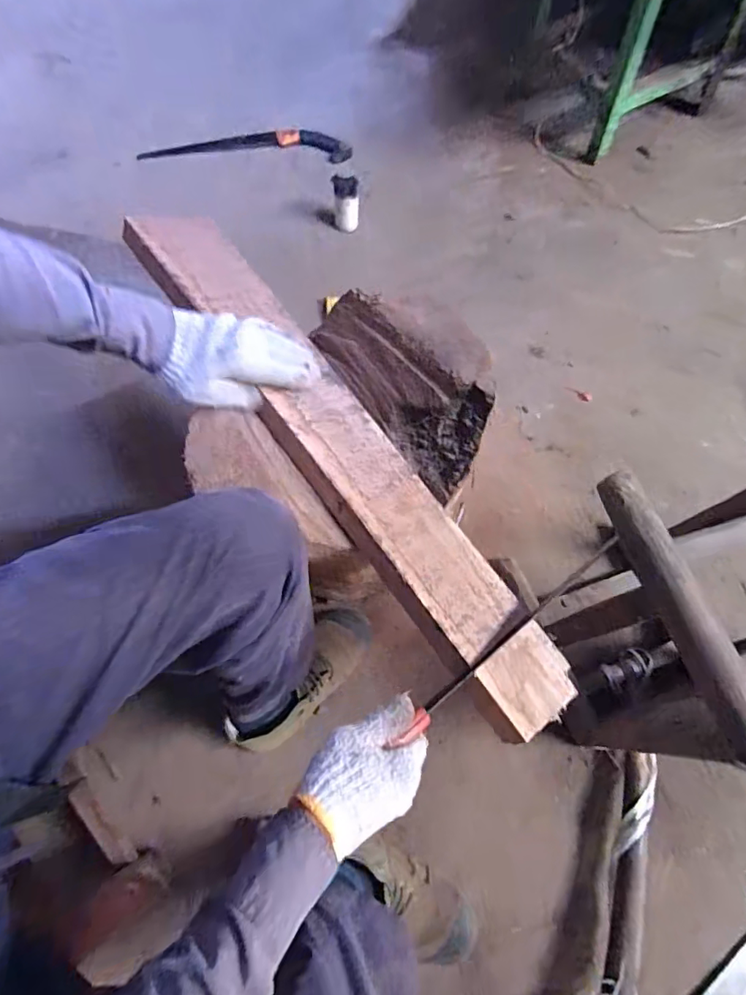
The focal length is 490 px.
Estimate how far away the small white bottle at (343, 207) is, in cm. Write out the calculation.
Opposite edges: (345, 176), (347, 233)
Physical size ≈ 13.1 cm
Size in pixels = sqrt((347 - 345)^2 + (233 - 176)^2) = 57 px
Distance from the camera = focal length * physical size / size in pixels = 490 * 13.1 / 57 = 112.6 cm
